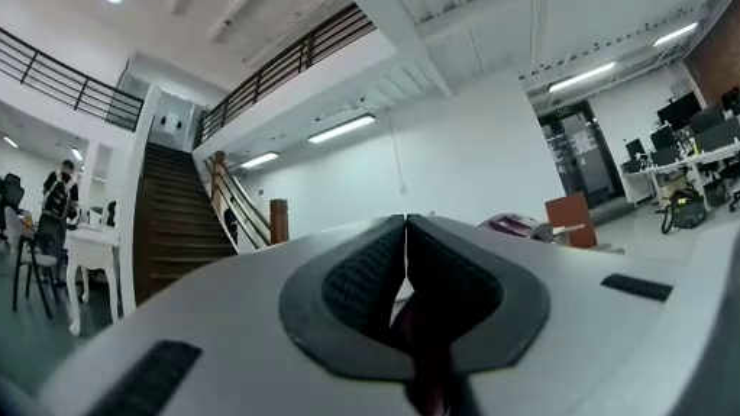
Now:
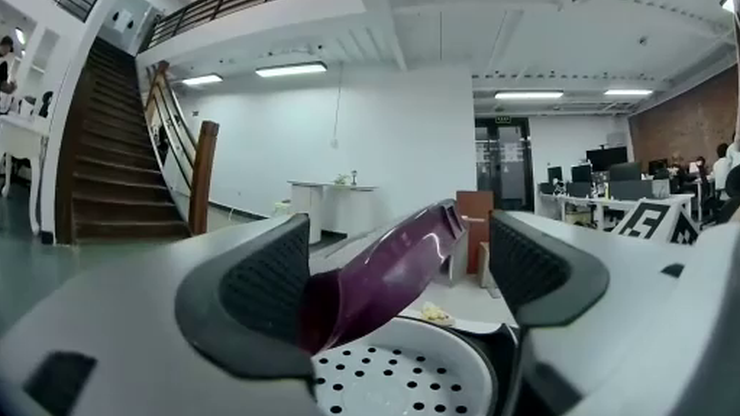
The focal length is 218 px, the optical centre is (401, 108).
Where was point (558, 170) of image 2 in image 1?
[637, 143]
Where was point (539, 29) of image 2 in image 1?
[569, 7]
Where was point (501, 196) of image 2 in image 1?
[588, 191]
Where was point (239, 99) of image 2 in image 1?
[299, 169]
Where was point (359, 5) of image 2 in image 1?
[389, 47]
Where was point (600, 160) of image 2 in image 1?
[675, 116]
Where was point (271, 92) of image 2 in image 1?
[328, 154]
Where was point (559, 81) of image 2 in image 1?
[606, 51]
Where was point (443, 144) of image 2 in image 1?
[515, 157]
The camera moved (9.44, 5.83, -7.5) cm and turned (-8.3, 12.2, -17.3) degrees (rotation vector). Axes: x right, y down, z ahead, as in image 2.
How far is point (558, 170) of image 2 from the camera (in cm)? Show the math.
Same point in image 1: (637, 143)
Lens distortion: too large to triangulate
Estimated depth ≈ 396.3 cm
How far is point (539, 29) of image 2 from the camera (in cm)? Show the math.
Same point in image 1: (569, 7)
Lens distortion: too large to triangulate
Estimated depth ≈ 237.0 cm
